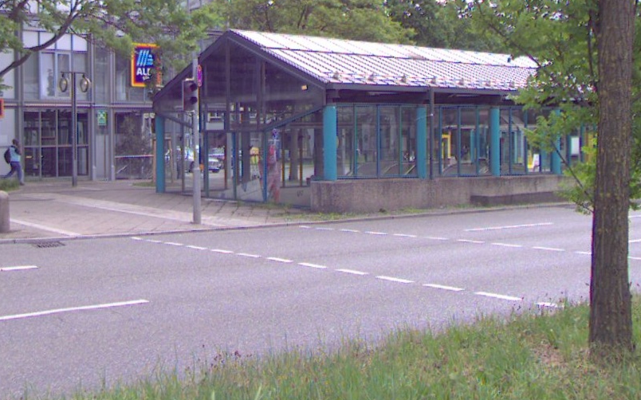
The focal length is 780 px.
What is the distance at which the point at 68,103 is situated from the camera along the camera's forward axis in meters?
26.5

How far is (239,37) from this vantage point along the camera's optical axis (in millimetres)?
20471

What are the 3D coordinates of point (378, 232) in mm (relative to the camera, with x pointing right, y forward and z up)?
(959, 14193, -523)

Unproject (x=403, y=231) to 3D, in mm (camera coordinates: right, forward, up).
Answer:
(1398, 14330, -506)

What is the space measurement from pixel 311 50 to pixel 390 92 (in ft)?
8.23

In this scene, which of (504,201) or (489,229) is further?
(504,201)

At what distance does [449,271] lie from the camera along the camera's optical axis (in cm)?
977

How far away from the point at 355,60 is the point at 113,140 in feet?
64.9

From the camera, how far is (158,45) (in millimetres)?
29272

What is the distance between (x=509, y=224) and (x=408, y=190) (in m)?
5.46

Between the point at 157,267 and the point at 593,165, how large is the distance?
6184 mm

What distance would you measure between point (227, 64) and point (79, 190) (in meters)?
5.80

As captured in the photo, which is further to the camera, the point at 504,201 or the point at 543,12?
the point at 504,201

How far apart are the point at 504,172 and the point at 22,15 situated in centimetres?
1598

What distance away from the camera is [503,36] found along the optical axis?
4.98m

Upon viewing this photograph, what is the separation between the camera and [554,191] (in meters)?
4.94

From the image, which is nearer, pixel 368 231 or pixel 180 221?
pixel 368 231

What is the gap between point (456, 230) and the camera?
14708 millimetres

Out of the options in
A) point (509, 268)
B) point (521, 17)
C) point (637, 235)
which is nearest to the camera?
point (521, 17)

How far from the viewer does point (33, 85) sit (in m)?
30.3

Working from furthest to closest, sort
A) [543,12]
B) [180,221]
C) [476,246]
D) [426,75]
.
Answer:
[426,75] → [180,221] → [476,246] → [543,12]

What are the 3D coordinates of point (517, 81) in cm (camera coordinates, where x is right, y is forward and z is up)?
(119, 512, 71)

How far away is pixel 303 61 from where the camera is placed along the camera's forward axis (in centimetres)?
1955
